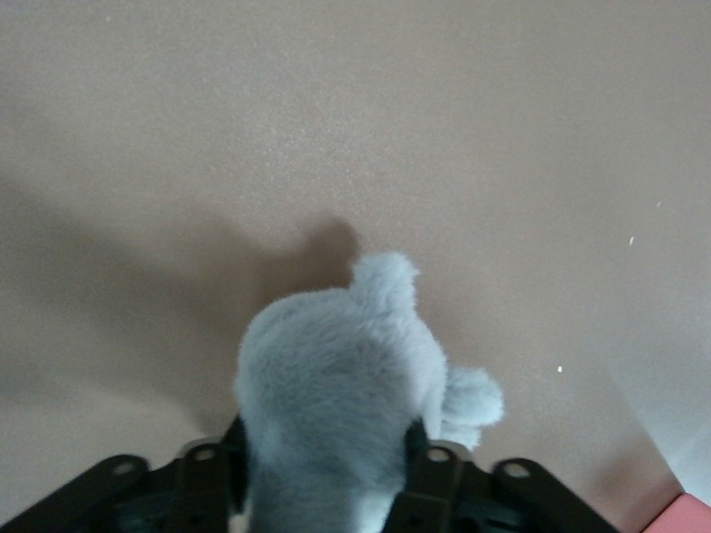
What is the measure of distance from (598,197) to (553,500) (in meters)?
0.17

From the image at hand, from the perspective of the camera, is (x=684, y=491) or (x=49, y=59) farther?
(x=684, y=491)

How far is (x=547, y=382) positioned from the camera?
25.8 cm

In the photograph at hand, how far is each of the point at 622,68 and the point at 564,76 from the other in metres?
0.04

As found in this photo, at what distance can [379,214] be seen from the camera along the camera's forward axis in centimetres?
16.9

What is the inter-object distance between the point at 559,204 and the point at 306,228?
0.13 meters

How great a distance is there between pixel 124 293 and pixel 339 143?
8.8 centimetres

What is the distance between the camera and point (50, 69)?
113 millimetres

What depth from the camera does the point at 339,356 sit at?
0.417ft

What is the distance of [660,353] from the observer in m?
0.30

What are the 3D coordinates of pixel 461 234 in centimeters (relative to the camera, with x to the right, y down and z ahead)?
(4.5, -1.6, 18.9)

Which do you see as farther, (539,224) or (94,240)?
(539,224)

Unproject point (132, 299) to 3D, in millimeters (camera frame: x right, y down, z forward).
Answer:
(-76, 9, 143)

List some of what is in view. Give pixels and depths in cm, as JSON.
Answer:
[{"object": "plush toy", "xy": [334, 379], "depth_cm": 12.5}]

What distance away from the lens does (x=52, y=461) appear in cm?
15.2

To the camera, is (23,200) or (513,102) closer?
(23,200)

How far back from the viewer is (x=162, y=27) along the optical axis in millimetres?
120

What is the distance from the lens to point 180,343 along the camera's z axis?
15.6 centimetres
